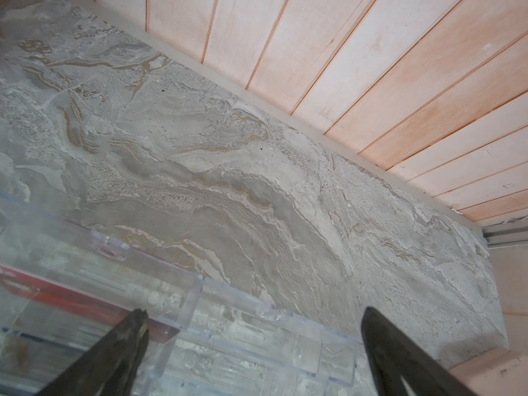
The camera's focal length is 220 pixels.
Lining up the fingers on the rack at (260, 329) means moving them 0.3 centimeters right and 11.2 centimeters down.
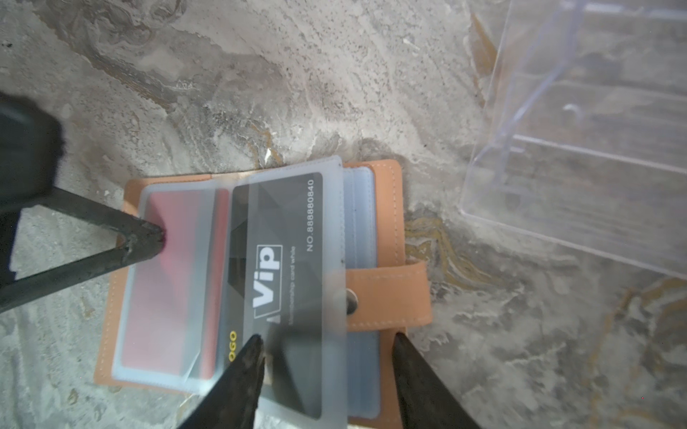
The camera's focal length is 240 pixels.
Lining up the fingers on the red card at (174, 279) means moving them 8.2 centimeters left and 0.3 centimeters up.
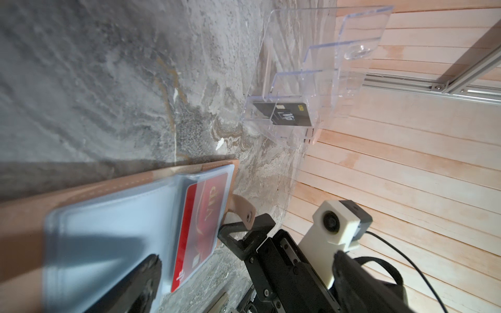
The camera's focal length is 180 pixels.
Lining up the fingers on the black card at (289, 115) means moving them 5.0 centimeters right and 4.0 centimeters up.
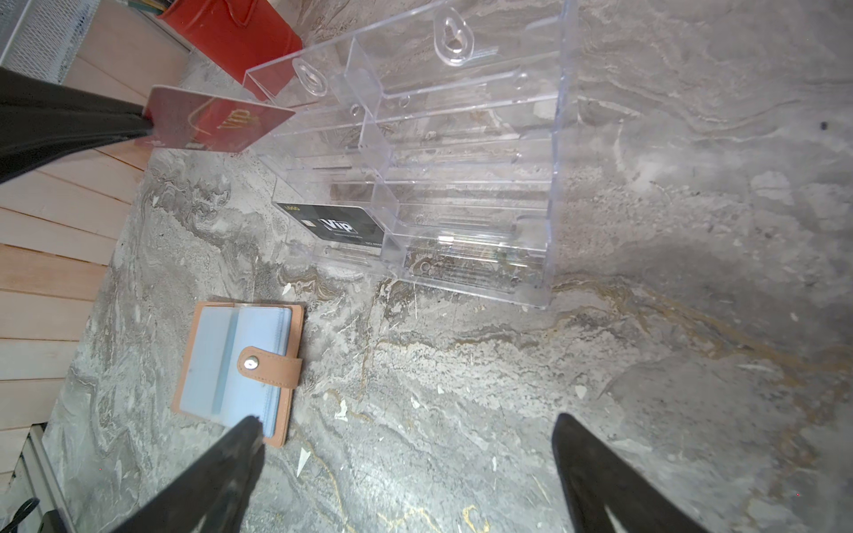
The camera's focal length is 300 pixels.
Lining up the fingers on the red card at (217, 122) means moving them 9.3 centimeters left and 8.0 centimeters up.
